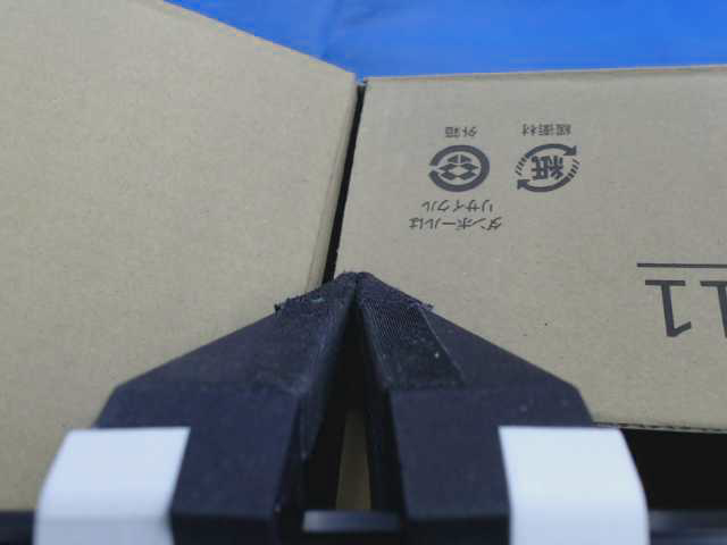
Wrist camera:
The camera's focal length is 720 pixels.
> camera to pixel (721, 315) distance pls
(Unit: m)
0.159 metres
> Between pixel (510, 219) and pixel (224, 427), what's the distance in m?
0.103 metres
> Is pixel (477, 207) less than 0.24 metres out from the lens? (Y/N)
Y
